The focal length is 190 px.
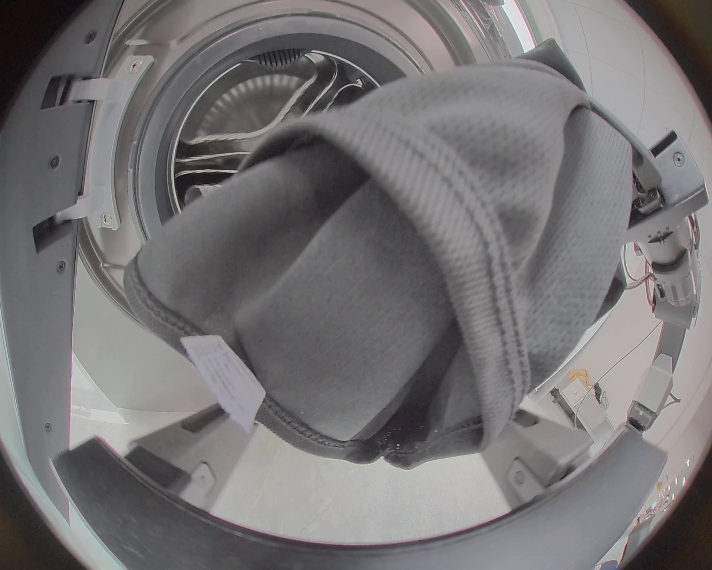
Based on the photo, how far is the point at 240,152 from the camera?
291 millimetres

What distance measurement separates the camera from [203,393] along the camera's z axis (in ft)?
0.81

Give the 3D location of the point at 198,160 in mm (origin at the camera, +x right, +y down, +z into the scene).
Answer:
(-308, -243, 268)

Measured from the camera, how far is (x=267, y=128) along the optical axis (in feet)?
0.93

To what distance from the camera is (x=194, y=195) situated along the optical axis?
0.31m

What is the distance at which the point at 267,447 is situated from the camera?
12.31 inches

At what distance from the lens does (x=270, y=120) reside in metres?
0.28

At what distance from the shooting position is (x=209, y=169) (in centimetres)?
29.0

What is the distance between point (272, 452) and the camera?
30.9 centimetres

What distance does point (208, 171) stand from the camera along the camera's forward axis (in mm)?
290
